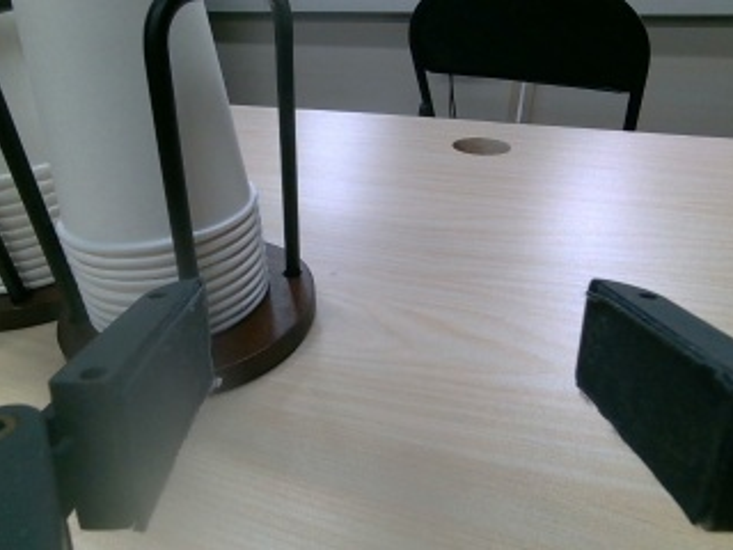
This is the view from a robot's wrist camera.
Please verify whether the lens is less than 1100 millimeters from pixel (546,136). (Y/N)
Y
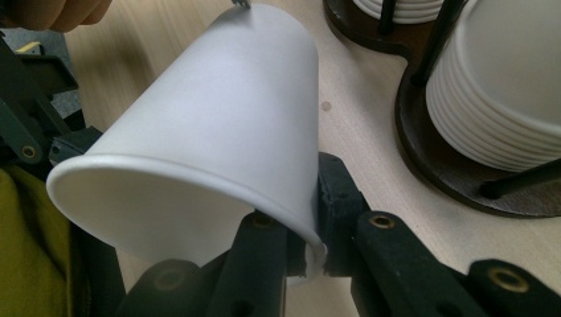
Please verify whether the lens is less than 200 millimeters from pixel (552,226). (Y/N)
Y
